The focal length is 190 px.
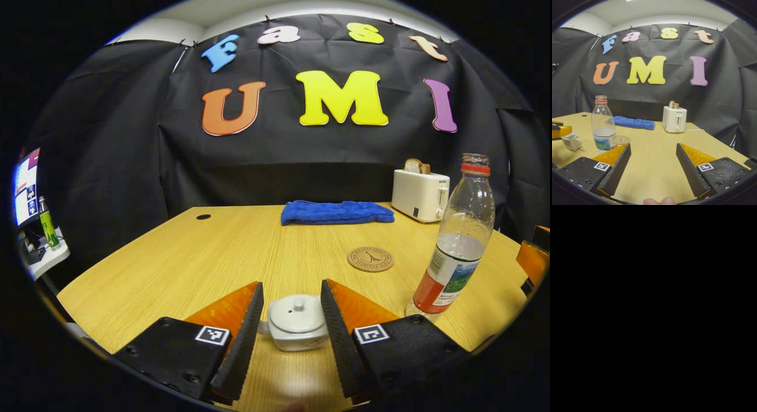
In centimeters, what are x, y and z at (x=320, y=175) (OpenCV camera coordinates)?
(16.0, -12.4, 63.6)

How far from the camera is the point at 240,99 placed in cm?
66.0

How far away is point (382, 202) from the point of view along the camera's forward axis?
608mm

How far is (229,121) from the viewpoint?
0.683m

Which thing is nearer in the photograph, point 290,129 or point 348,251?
point 348,251

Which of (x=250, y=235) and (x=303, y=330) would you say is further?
(x=250, y=235)

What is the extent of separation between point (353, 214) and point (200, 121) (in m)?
0.761

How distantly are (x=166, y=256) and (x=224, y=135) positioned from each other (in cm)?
58.0

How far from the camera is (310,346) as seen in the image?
0.343 ft

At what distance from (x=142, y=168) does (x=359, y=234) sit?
3.025ft

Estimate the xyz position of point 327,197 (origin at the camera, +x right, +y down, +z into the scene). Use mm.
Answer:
(190, -36, 654)

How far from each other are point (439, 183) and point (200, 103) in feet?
3.295

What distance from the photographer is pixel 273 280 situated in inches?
10.35

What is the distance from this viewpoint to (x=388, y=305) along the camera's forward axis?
16.7 cm

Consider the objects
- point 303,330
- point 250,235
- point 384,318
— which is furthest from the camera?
point 250,235

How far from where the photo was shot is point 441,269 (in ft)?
0.314

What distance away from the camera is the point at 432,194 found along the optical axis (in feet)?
1.174

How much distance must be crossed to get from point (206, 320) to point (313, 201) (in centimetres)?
62.1

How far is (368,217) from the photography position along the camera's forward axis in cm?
45.7

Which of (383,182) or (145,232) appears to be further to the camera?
(145,232)

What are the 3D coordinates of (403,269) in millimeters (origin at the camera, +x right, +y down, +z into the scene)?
(212, 121, 234)

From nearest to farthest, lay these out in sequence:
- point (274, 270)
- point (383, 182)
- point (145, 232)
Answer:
1. point (274, 270)
2. point (383, 182)
3. point (145, 232)

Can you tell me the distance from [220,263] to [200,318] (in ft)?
0.802
